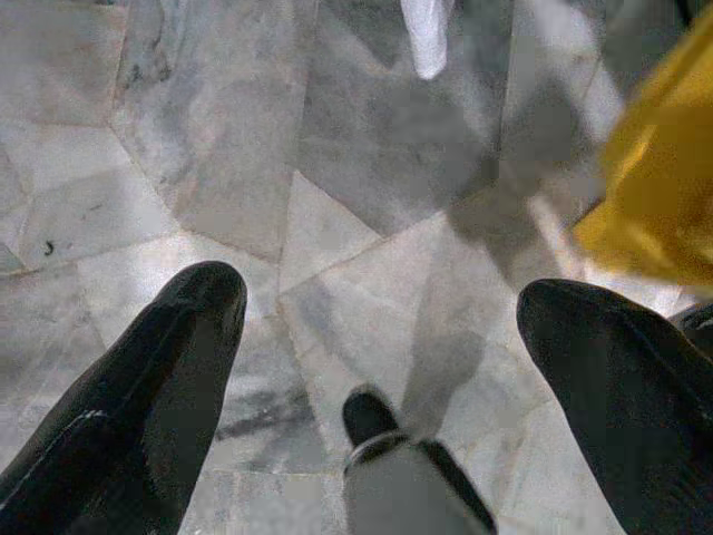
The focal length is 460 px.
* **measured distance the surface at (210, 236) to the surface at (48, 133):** 31.3 cm.
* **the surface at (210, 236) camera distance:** 67.3 cm.
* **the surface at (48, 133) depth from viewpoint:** 70.1 cm.
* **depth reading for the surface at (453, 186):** 66.8 cm.
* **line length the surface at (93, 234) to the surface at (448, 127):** 56.4 cm.
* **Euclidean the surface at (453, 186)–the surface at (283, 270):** 28.2 cm.
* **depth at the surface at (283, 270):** 66.5 cm.
